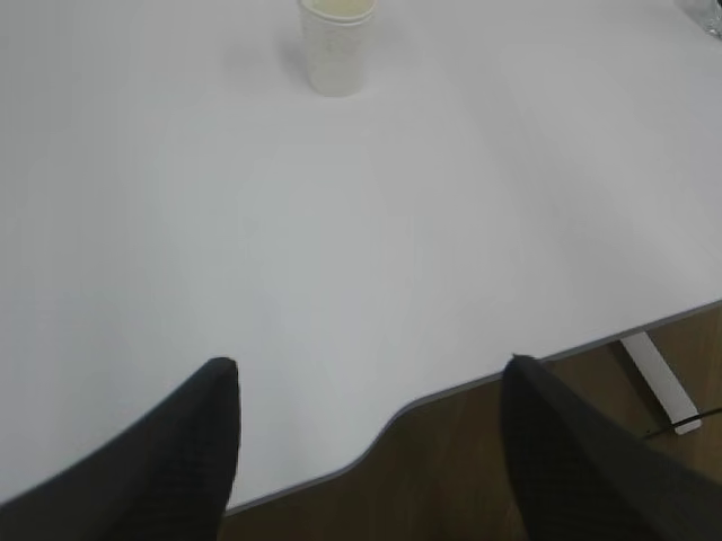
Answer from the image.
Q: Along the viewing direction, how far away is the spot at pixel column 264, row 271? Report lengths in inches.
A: Estimated at 15.6 inches.
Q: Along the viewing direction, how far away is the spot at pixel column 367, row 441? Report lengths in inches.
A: Approximately 13.2 inches.
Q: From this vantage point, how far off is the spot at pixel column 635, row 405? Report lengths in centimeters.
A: Looks like 120.0 centimeters.
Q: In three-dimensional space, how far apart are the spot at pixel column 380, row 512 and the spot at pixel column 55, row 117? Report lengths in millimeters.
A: My estimate is 878 millimeters.
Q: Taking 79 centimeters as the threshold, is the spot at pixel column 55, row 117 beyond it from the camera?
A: No
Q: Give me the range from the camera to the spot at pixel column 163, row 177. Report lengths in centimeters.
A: Estimated at 43.9 centimeters.
